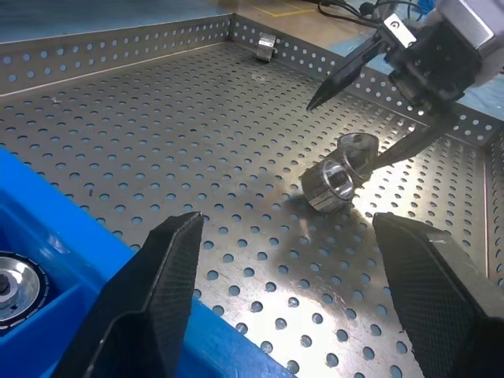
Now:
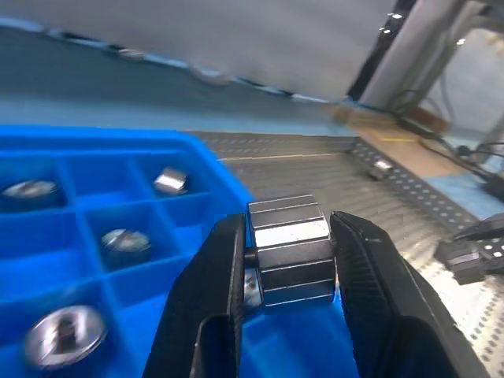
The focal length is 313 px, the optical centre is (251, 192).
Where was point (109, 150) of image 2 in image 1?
out of view
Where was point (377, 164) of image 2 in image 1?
[260, 41]
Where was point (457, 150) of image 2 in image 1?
[360, 9]
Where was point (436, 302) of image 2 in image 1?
on the gripper
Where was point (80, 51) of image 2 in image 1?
out of view
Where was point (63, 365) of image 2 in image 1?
out of view
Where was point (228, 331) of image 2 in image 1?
on the gripper
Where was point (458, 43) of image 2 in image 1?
out of view
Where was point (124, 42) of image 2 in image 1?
out of view
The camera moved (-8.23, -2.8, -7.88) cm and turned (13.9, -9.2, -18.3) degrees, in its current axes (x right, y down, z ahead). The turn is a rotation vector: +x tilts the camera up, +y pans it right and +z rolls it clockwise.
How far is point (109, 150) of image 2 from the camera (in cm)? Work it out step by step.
In image 1: out of view, so can't triangulate
Depth ≈ 24.0 cm
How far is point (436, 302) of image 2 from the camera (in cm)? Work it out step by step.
In image 1: it moves with the camera, so can't triangulate
Depth ≈ 6.0 cm
